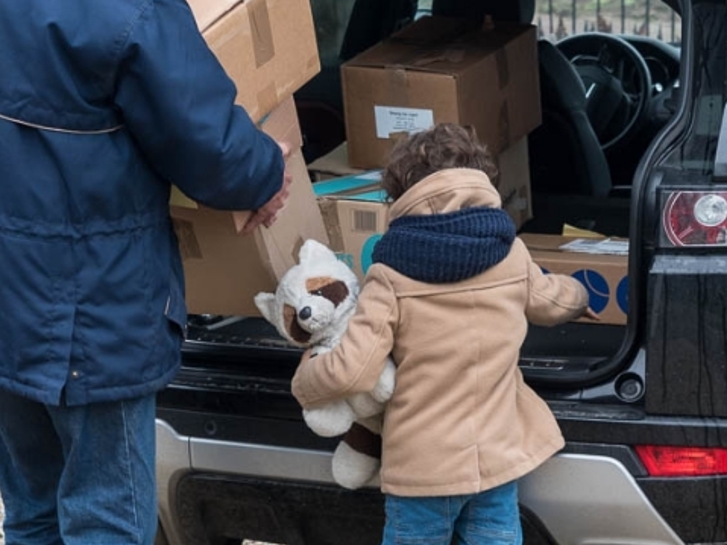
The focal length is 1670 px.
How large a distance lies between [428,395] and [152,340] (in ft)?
1.81

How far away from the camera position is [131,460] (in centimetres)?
313

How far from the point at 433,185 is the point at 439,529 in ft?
2.24

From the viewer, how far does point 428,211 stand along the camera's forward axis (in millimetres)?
3246

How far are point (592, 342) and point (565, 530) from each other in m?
0.60

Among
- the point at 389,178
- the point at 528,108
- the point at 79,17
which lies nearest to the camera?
the point at 79,17

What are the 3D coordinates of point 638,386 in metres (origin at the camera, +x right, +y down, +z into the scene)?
(0.53, 0.22, 3.19)

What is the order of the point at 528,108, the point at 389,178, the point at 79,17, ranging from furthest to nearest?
the point at 528,108 → the point at 389,178 → the point at 79,17

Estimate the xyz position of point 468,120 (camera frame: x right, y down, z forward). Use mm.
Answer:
(244, -352, 3886)

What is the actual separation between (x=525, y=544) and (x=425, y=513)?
0.22 metres

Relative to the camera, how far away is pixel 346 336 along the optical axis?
320 centimetres

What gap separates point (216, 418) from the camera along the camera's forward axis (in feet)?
11.5

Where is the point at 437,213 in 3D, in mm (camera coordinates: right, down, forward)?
(144, -115, 3242)

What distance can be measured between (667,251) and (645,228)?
61 millimetres

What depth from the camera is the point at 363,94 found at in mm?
3988

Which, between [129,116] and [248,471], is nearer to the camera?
[129,116]

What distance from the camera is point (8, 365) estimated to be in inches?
116

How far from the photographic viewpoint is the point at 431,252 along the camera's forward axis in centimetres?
321

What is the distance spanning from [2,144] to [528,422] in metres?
1.10

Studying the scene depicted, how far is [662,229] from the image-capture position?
10.4 feet

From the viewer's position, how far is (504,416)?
10.5 feet

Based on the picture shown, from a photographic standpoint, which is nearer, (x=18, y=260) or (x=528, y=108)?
(x=18, y=260)
